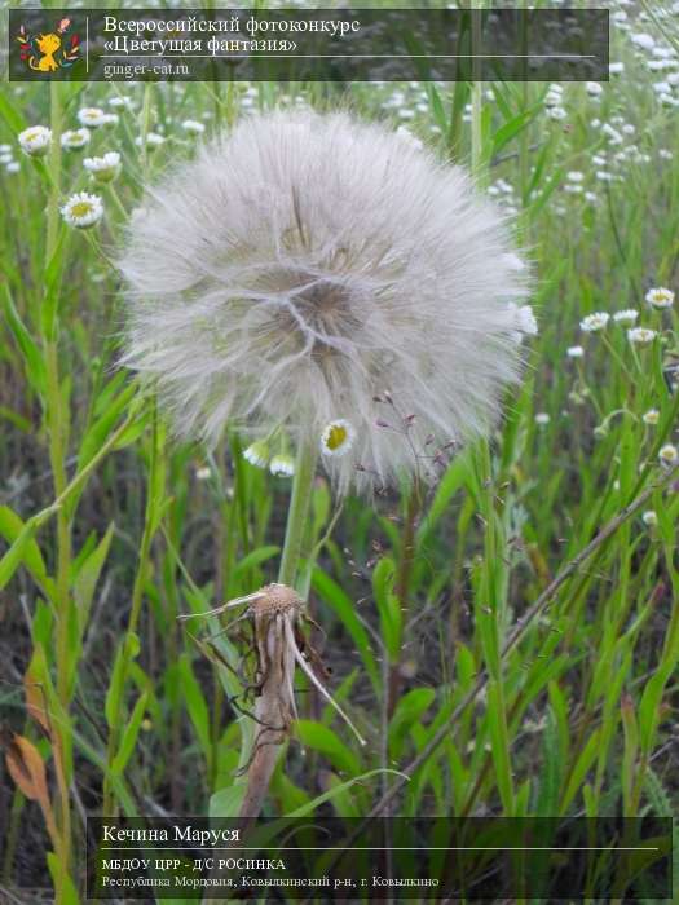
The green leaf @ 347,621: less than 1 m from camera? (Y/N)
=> Y.
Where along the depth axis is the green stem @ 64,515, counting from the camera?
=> 0.422 m.
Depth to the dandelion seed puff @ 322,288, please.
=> 0.394 m.
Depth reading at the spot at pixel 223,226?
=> 0.400 m.
